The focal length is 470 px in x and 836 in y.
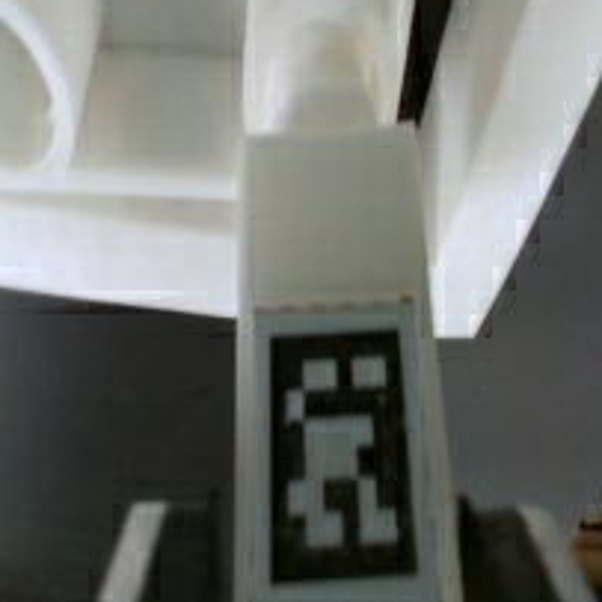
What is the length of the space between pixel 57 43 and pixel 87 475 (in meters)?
0.189

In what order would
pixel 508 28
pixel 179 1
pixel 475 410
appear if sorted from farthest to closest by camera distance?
pixel 475 410, pixel 179 1, pixel 508 28

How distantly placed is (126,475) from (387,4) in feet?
0.690

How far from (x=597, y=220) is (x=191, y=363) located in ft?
0.515

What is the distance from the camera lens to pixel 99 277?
0.403ft

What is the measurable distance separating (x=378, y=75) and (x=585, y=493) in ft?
0.790

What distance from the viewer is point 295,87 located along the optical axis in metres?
0.091

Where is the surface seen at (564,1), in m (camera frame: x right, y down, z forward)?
(0.049, -0.032, 0.087)

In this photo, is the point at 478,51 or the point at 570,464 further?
the point at 570,464

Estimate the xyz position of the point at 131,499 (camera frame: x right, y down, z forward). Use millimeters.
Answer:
(-94, 62, 265)

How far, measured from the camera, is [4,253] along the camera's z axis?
11.8 centimetres

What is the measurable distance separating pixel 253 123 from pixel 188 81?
2.9 cm

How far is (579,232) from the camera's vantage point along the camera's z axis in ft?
0.537

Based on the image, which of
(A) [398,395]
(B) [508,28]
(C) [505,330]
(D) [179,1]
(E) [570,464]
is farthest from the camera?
(E) [570,464]

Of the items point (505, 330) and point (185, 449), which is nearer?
point (505, 330)

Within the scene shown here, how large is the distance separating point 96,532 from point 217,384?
0.129 m

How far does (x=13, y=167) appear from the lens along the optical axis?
106 mm

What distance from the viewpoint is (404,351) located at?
0.233ft

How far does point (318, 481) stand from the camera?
0.067m

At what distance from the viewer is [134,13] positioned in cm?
11.7

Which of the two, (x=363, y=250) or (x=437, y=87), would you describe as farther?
(x=437, y=87)

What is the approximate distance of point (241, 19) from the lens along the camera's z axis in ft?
0.386

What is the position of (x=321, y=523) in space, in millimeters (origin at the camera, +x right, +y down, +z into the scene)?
(3, 17, 65)
